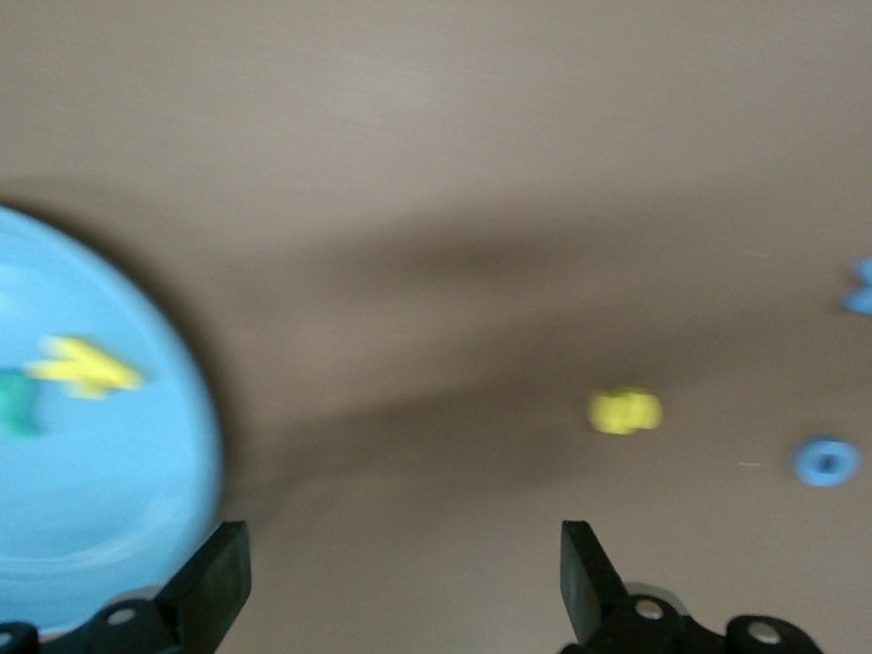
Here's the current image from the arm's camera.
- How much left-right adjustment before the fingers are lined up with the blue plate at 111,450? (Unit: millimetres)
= 137 to the left
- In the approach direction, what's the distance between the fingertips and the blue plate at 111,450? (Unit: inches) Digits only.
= 2.7
